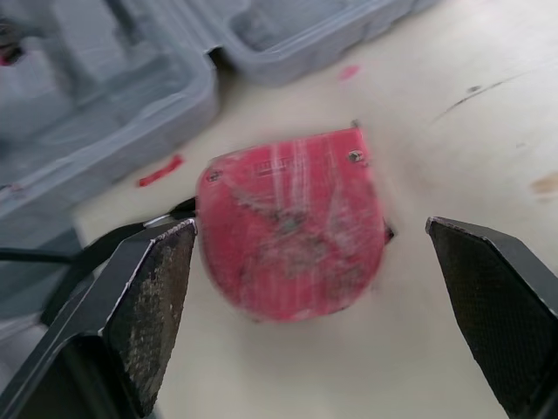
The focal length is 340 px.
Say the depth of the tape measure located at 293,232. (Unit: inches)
3.9 in.
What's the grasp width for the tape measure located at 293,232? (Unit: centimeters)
5.3 cm
